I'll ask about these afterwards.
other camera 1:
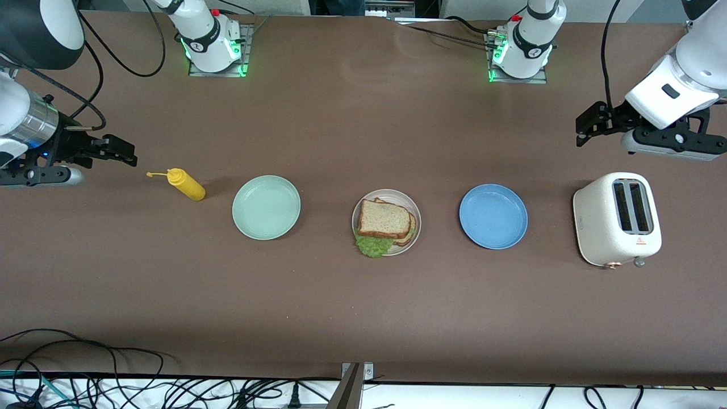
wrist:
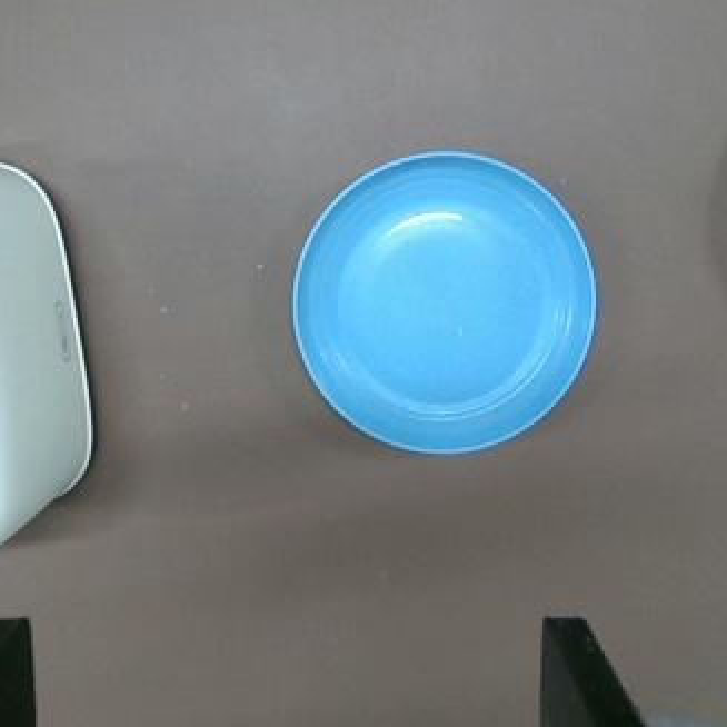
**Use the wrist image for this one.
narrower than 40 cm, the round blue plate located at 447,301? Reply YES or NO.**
YES

